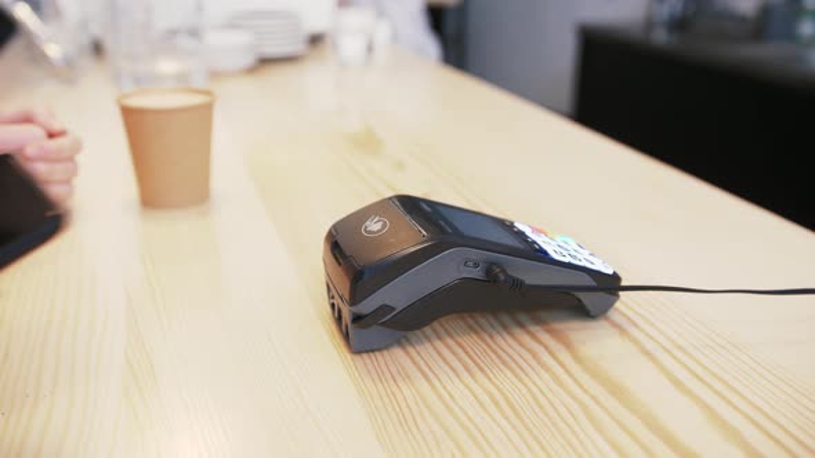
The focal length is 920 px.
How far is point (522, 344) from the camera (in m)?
0.554
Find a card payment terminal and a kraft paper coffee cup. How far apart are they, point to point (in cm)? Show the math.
Card payment terminal: pixel (448, 268), depth ≈ 53.7 cm
Kraft paper coffee cup: pixel (170, 144), depth ≈ 66.7 cm
Gap in the image plane ≈ 21.2 cm
Depth gap = 66.7 - 53.7 = 13.0 cm
Total distance = √(gap in the image plane² + depth gap²) = √(21.2² + 13.0²) = 24.9 cm
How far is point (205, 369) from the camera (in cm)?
52.7
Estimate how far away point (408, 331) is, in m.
0.549
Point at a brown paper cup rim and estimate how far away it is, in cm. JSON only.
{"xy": [166, 91], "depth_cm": 69.9}
